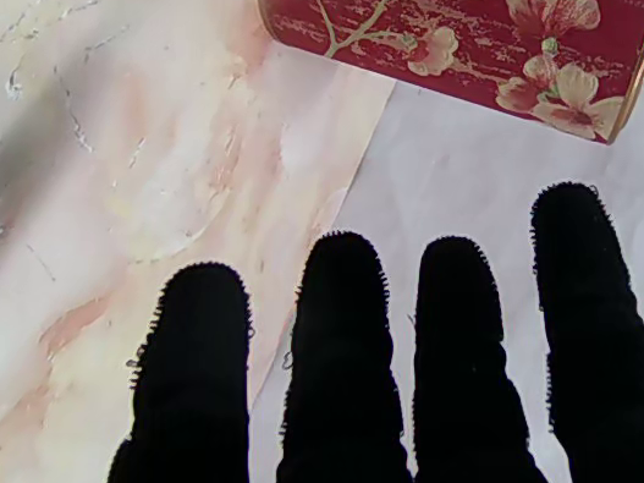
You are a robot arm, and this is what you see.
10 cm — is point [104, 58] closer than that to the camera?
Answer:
no
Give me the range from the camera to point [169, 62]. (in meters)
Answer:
0.281 m
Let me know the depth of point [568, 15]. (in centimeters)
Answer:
25.1 cm
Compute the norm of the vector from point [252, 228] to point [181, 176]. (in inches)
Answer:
3.8 in
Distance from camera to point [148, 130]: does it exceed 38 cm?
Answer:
no
